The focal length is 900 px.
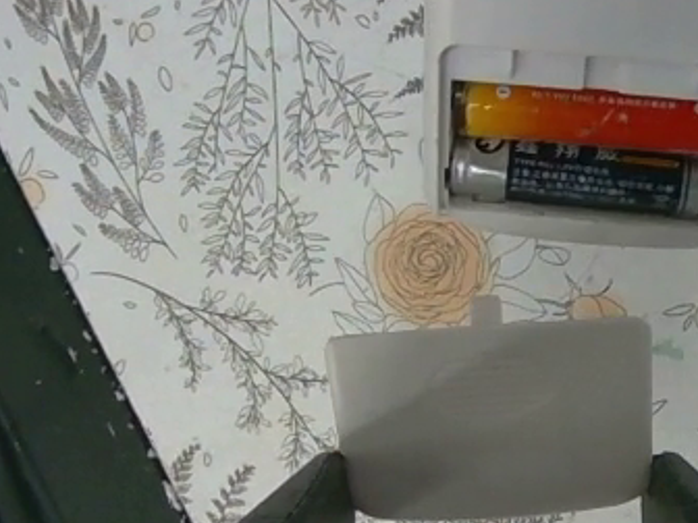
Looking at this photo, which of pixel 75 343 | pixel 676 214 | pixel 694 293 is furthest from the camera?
pixel 75 343

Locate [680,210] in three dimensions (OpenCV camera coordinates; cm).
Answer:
(5.3, -0.8, 14.0)

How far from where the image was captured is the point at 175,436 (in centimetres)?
31.4

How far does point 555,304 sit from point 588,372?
154 millimetres

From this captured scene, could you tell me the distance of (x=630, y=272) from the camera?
0.28m

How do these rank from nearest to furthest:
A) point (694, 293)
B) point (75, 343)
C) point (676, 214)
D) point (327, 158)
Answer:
point (676, 214)
point (694, 293)
point (327, 158)
point (75, 343)

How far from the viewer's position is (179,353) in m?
0.31

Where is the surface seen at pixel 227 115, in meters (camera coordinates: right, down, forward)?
(-0.038, -0.047, 0.311)

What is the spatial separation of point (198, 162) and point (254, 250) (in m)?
0.03

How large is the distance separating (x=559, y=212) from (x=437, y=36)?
34 mm

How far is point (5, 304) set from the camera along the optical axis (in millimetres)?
329

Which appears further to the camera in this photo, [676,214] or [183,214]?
[183,214]

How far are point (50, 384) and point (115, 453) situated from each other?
1.27 inches

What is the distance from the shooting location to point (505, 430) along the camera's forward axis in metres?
0.14

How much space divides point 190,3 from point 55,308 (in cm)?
11.1

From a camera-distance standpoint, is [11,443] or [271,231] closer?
[271,231]

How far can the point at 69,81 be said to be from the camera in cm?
32.4

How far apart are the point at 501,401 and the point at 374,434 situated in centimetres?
2.0

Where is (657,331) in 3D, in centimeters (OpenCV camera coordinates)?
(9.8, 2.2, 27.6)

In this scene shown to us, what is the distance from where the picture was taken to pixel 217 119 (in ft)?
1.02

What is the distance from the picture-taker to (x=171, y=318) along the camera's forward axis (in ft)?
1.03

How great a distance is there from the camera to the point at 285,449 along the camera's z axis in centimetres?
30.5
